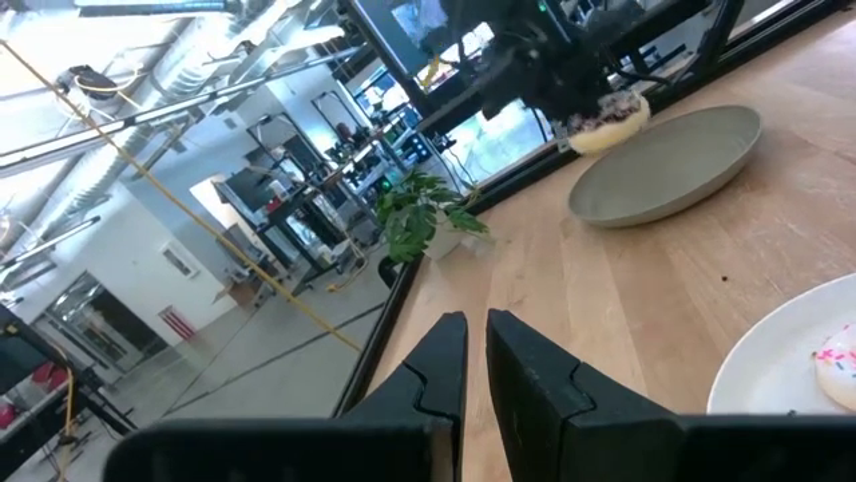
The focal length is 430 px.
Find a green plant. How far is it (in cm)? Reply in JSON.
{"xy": [411, 205], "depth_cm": 64.0}
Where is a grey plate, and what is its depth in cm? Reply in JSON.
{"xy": [678, 161], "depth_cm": 44.8}
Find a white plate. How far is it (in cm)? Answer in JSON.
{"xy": [765, 383], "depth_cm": 22.2}
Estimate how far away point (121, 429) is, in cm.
196.6
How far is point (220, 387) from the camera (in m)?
3.287
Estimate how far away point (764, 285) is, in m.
0.273
